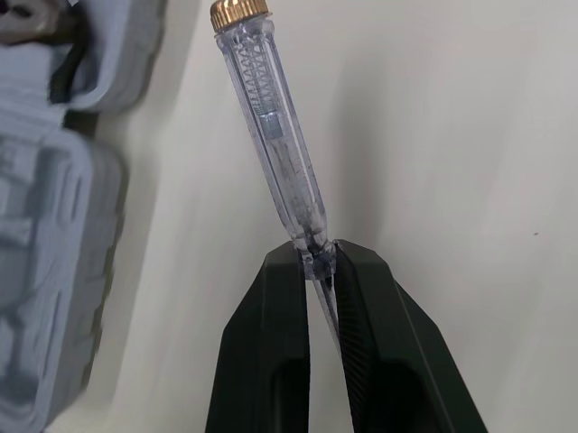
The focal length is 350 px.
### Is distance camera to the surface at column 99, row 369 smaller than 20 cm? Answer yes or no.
yes

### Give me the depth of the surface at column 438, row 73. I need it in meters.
0.112 m

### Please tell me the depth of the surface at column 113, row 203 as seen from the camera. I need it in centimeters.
13.3 cm

